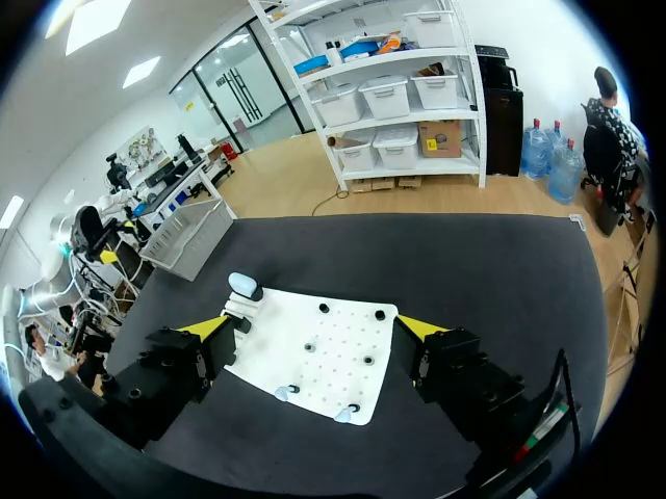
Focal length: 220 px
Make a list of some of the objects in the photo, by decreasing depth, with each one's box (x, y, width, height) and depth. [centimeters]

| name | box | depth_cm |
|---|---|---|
| cardboard box | [350, 179, 23, 14] | 176.0 |
| cardboard box | [372, 177, 23, 13] | 162.5 |
| cardboard box | [398, 176, 23, 12] | 154.0 |
| white storage bin | [337, 129, 42, 43] | 153.7 |
| white storage bin | [374, 124, 44, 45] | 131.6 |
| cardboard box | [418, 121, 43, 37] | 128.5 |
| white metal shelf | [342, 148, 138, 32] | 125.8 |
| white storage bin | [312, 83, 51, 44] | 122.8 |
| white metal shelf | [324, 97, 155, 38] | 108.9 |
| white storage bin | [358, 76, 52, 44] | 104.9 |
| white storage bin | [411, 71, 47, 38] | 95.7 |
| gray plastic crate | [140, 200, 93, 82] | 66.6 |
| light blue plastic part | [228, 272, 30, 26] | 32.2 |

